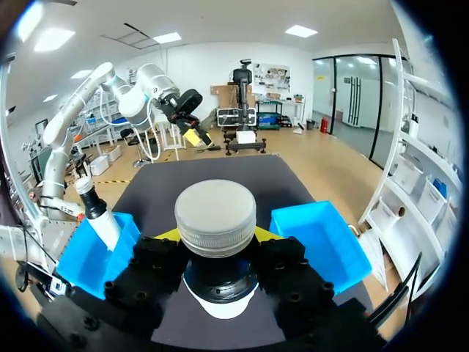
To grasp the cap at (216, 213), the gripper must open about 4.2 cm.
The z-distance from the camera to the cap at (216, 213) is 7.5 cm.
